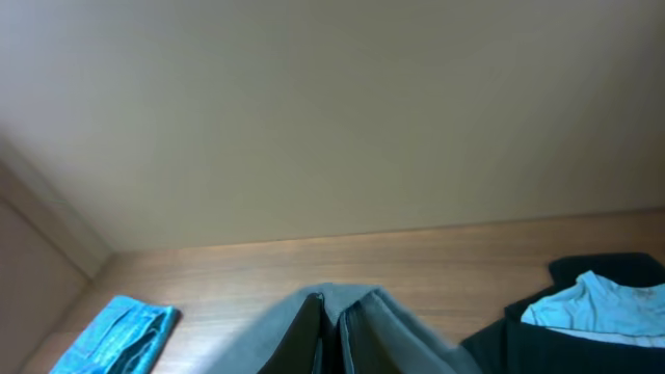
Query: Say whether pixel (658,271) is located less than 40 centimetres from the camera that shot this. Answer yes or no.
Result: no
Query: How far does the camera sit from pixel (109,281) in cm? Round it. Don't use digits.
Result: one hundred two centimetres
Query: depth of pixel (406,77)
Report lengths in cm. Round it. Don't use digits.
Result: sixty centimetres
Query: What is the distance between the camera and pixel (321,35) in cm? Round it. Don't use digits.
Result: fifty-seven centimetres
